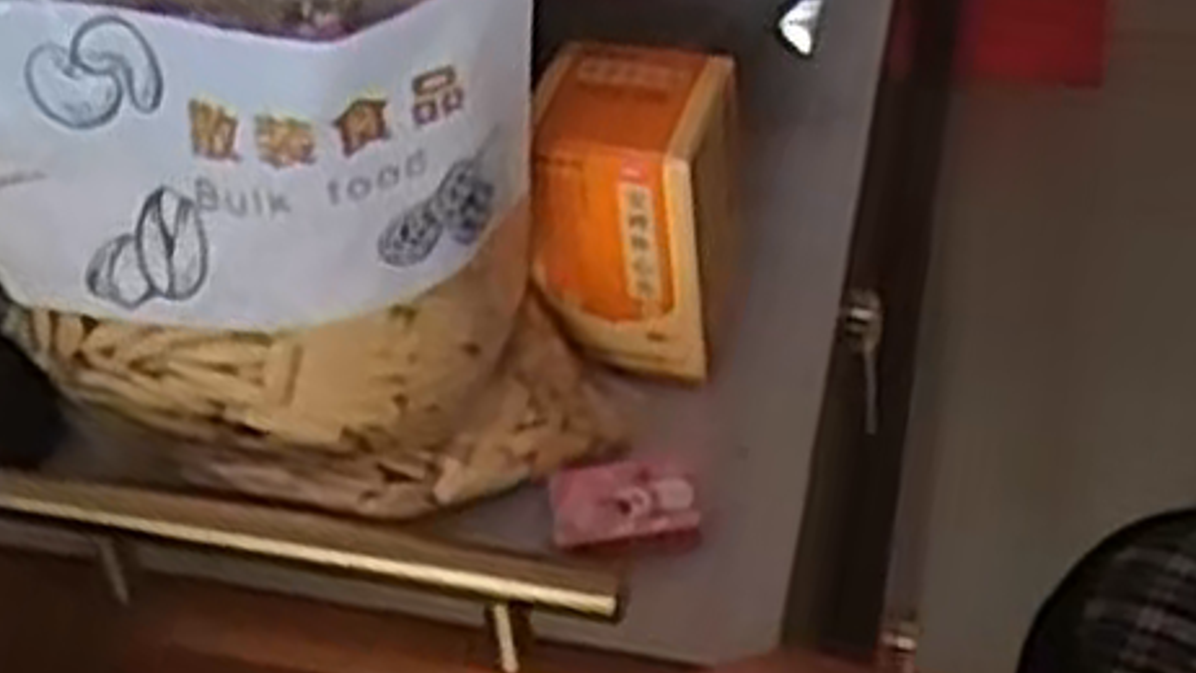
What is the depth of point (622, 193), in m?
0.485
